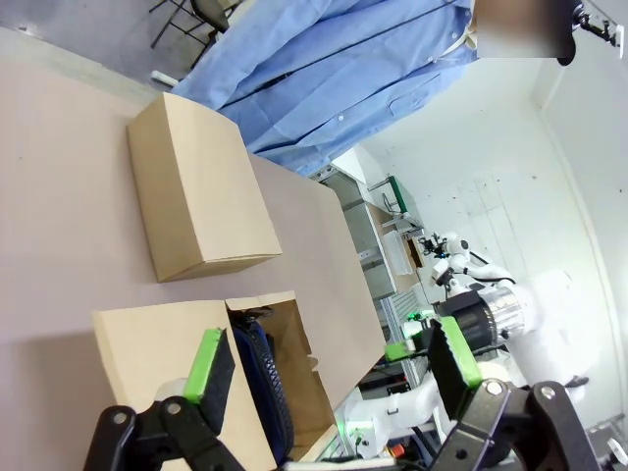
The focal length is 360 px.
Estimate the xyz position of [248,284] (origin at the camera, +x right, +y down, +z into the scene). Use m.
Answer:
(-0.114, 0.076, 0.612)

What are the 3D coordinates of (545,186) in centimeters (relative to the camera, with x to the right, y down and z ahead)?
(226.0, -52.6, 295.1)

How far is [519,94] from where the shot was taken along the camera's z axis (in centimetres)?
299.9

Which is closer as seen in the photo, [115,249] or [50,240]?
[50,240]

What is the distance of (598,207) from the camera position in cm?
259.5

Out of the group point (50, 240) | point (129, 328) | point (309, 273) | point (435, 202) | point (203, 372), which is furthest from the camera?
point (435, 202)

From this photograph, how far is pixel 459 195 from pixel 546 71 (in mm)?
1607

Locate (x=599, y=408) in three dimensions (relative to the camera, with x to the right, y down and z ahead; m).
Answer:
(2.793, 1.646, 2.381)

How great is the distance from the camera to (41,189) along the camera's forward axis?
0.309 m

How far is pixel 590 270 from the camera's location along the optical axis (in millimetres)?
2660

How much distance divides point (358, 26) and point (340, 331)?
69.8cm

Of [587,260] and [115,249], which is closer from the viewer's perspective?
[115,249]

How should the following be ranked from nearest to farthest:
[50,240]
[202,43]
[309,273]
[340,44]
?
[50,240]
[340,44]
[309,273]
[202,43]

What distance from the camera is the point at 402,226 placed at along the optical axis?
2.466 m

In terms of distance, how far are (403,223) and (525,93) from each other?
2149 millimetres

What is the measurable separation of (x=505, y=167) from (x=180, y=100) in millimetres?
3440

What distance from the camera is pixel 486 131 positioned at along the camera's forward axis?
127.81 inches

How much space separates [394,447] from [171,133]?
1.181 metres

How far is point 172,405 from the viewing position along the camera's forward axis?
0.293ft

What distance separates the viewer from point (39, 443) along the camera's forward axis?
21.4cm

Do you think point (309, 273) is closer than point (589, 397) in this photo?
Yes

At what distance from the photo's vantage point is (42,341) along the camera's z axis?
26.2 centimetres

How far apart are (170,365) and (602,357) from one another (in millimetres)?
3773
